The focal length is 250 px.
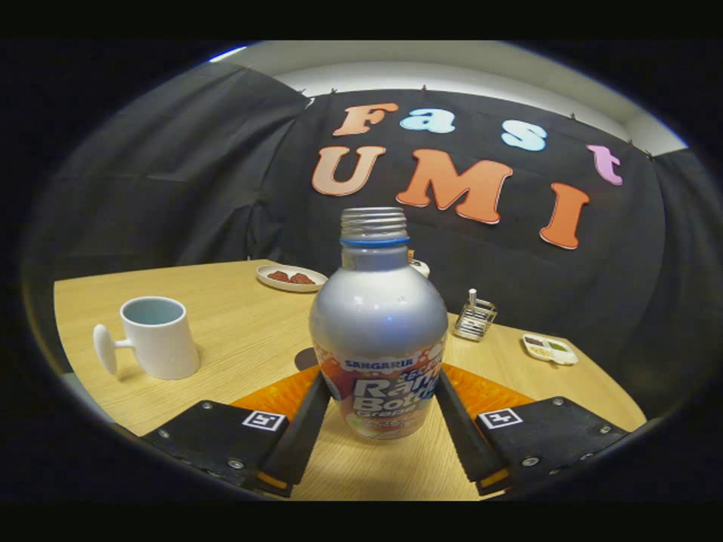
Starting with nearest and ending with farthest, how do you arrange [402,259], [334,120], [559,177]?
[402,259] → [559,177] → [334,120]

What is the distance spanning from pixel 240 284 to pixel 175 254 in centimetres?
43.2

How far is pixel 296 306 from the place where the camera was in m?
0.51

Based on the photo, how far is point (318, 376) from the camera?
0.399 feet

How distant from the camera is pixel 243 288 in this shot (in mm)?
536

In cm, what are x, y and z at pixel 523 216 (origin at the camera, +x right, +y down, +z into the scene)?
(50.6, -20.6, 64.2)

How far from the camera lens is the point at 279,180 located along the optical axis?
894mm

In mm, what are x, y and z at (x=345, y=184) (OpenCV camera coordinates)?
(-61, -357, 839)

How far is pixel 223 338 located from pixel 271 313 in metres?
0.14

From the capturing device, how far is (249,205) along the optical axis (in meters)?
0.90

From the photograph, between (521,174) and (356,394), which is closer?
(356,394)

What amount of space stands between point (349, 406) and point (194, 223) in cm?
92.5

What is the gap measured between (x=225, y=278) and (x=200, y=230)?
1.243 feet

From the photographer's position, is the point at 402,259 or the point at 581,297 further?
the point at 581,297

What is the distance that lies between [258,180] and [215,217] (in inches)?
9.84

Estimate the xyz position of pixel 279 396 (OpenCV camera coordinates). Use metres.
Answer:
(-0.040, 0.068, 0.099)

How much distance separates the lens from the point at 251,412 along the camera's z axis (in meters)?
0.07

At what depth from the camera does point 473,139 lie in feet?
2.14

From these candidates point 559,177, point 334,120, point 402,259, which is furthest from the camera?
point 334,120

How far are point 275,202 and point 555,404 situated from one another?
40.44 inches

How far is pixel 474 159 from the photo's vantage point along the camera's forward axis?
0.66m

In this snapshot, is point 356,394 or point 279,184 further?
point 279,184

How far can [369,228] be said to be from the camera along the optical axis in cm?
9.2
